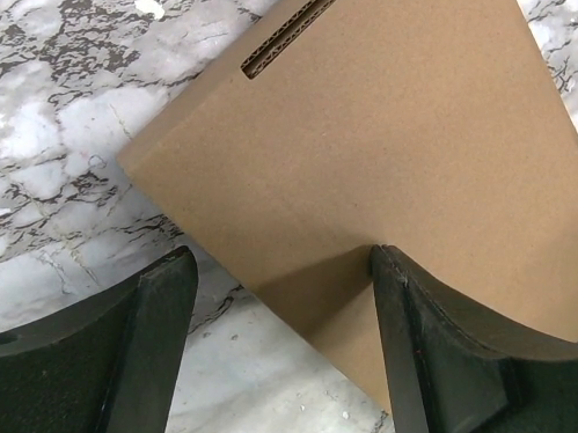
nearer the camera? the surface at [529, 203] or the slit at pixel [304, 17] slit at pixel [304, 17]
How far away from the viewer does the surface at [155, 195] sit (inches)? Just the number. 4.5
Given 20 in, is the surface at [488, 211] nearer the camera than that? yes
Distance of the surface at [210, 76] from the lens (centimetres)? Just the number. 13.0
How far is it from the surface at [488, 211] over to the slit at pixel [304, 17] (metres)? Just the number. 0.100
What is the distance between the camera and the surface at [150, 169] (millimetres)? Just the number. 112
